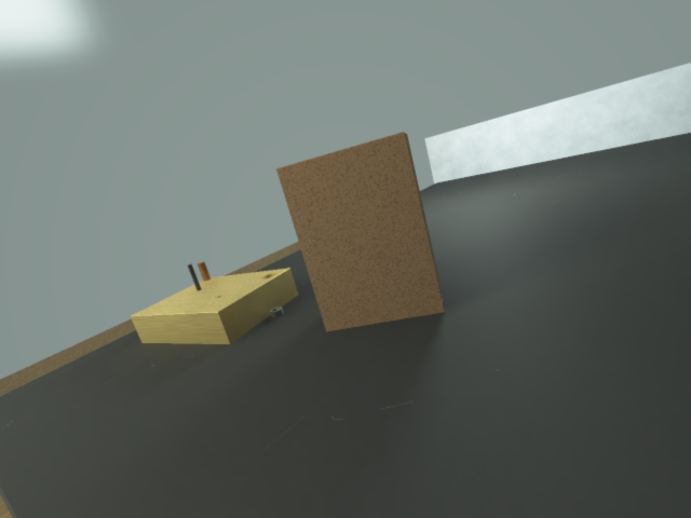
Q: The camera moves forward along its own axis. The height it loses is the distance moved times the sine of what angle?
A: About 14°
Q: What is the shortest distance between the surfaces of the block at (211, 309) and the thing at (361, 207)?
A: About 101 mm
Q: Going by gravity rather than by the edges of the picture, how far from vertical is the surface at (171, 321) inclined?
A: About 0°
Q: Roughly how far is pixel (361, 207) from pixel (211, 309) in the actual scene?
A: About 236 mm
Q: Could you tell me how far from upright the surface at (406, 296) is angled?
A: About 0°
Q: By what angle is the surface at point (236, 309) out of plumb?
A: About 1°
